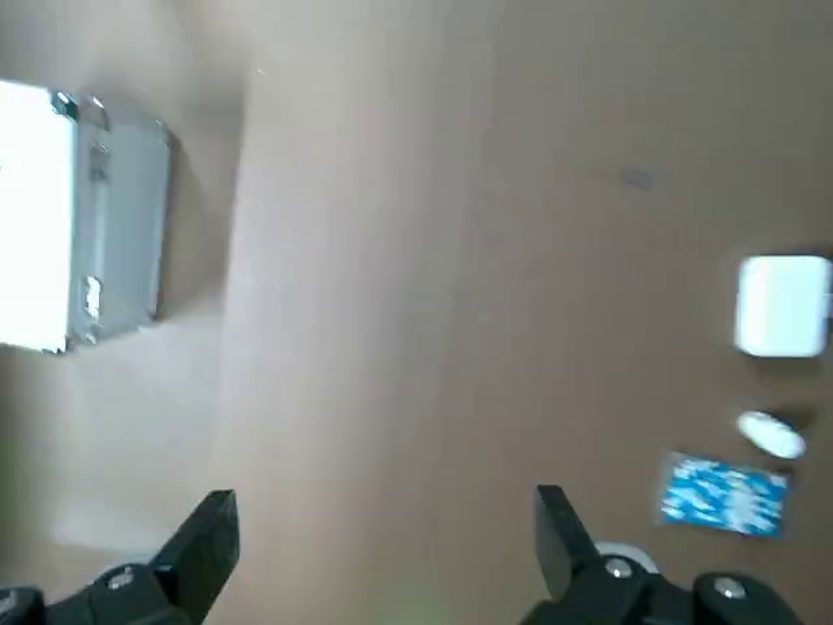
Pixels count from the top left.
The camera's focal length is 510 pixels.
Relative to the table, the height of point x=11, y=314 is 15.5 centimeters.
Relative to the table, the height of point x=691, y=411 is 0.0 centimeters.
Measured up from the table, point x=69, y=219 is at 15.1 centimeters.
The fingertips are 45.1 centimeters off the table.
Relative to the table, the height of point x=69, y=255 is 14.9 centimeters.
